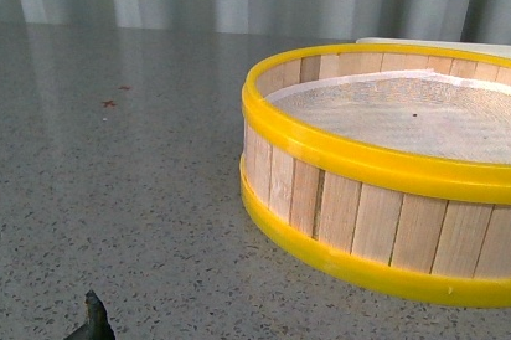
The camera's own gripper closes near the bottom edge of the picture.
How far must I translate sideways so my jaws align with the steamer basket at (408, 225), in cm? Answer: right 5
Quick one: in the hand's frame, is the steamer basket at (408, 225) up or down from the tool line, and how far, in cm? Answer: down 3
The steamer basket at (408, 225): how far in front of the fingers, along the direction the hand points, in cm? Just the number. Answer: 10
